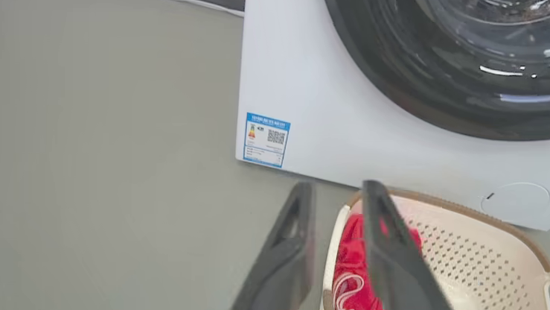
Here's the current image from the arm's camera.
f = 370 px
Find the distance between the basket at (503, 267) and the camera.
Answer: 0.474 m.
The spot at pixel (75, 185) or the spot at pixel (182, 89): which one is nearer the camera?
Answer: The spot at pixel (75, 185).
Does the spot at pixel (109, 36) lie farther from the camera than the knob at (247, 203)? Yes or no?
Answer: No knob in view, so I can't say.
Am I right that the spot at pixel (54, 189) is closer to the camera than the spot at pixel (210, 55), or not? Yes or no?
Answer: Yes.
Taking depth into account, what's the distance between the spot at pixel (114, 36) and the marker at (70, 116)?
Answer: The camera can't see the marker from here.
